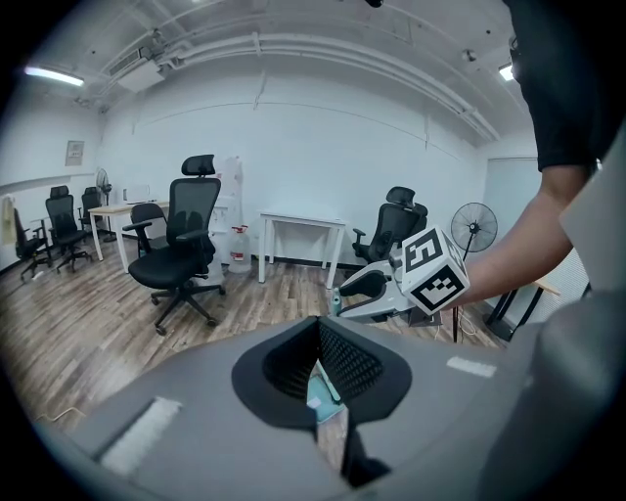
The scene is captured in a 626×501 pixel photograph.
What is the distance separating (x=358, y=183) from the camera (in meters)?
1.726

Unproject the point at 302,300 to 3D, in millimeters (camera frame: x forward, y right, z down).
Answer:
(1347, -110, 494)

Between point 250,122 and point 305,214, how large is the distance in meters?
1.397

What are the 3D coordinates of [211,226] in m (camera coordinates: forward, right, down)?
(1.536, -1.211, -0.260)

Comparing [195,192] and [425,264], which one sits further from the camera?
[195,192]

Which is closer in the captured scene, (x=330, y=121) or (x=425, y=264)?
(x=425, y=264)

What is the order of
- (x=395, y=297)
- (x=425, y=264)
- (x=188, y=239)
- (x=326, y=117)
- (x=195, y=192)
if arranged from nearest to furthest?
(x=425, y=264), (x=395, y=297), (x=188, y=239), (x=195, y=192), (x=326, y=117)

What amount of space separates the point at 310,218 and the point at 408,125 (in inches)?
77.29

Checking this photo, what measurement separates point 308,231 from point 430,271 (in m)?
1.782

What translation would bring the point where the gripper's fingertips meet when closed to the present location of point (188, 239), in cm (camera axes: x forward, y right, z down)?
(52.9, -67.0, -10.2)

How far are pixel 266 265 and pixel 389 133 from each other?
7.819 feet

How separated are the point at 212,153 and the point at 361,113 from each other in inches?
76.75

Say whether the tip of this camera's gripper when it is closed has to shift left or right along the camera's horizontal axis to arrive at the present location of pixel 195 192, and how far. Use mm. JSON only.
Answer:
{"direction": "left", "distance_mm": 935}

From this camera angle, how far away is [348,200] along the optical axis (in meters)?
1.788

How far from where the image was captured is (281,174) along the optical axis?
164.7 centimetres

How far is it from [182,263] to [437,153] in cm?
319.7

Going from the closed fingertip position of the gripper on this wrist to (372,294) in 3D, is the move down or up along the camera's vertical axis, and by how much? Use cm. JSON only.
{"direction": "down", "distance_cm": 3.5}

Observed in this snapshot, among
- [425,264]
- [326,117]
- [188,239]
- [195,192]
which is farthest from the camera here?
[326,117]

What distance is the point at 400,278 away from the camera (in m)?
0.185

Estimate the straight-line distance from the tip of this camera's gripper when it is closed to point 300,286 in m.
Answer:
1.505

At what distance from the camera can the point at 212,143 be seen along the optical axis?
4.700 feet

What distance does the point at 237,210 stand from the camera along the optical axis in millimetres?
1663

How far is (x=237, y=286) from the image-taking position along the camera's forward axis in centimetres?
136.7

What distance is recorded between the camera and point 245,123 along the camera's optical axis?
1400 mm

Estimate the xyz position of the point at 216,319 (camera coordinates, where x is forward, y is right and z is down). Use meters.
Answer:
(0.939, -0.739, 0.538)

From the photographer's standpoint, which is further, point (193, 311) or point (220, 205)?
point (220, 205)

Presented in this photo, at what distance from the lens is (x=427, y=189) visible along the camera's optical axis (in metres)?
1.776
